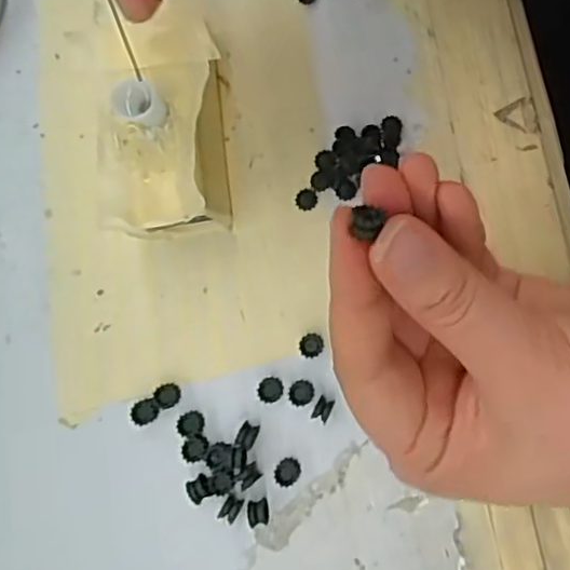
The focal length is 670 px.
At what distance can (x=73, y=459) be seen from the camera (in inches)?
10.93

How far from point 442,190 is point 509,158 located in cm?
9.0

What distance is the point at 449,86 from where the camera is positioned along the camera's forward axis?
0.25 meters

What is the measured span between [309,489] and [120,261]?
109mm

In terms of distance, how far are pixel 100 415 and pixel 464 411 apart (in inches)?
5.68

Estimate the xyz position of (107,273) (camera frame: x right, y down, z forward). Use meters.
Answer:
(-0.064, -0.008, 0.275)

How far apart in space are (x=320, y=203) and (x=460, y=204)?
9.3 cm

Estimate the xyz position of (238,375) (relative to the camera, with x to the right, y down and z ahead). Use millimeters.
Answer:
(-15, 30, 265)

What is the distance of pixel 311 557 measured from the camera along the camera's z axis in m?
0.26

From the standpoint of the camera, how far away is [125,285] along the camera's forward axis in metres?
0.27

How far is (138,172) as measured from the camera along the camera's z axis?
9.42 inches

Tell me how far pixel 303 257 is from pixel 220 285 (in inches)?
1.30

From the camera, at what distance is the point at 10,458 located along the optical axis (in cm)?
28.3

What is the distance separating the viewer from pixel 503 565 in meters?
0.24

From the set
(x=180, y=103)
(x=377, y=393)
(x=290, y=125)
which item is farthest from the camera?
(x=290, y=125)

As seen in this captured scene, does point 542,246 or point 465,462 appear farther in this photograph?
point 542,246

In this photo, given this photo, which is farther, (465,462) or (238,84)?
(238,84)

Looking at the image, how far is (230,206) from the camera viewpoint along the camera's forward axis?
0.872 ft

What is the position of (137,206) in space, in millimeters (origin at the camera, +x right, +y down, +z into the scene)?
(-48, -29, 238)

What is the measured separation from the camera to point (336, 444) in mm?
258

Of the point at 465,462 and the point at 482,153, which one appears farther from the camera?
the point at 482,153

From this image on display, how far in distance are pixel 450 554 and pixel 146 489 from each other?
0.360 feet

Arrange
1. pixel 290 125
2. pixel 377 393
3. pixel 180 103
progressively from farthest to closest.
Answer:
pixel 290 125
pixel 180 103
pixel 377 393
